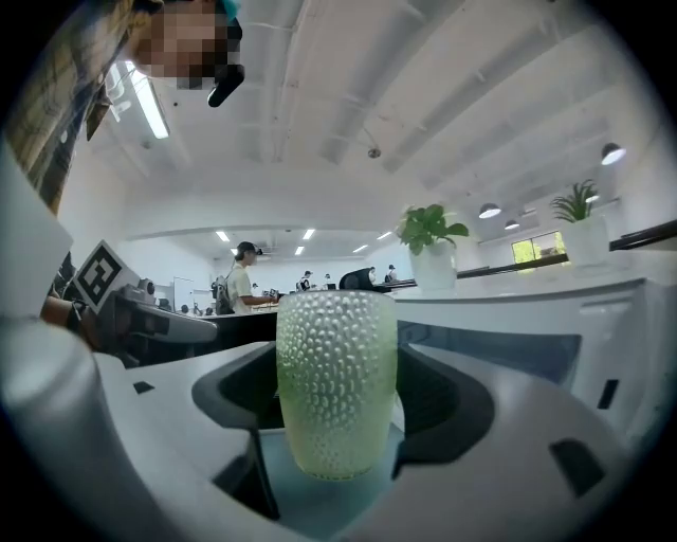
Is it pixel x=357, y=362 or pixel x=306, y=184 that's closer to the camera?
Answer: pixel x=357, y=362
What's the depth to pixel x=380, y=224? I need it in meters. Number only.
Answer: 3.4
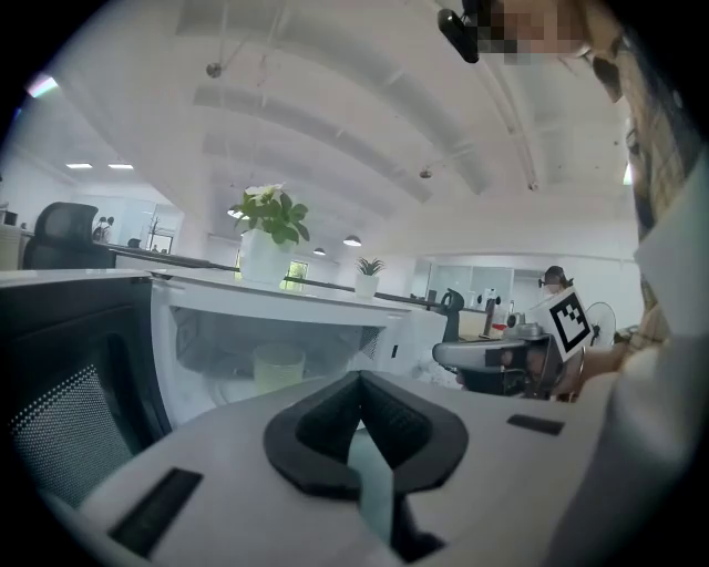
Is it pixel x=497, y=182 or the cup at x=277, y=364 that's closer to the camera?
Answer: cup at x=277, y=364
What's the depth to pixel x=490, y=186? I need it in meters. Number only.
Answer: 2.6
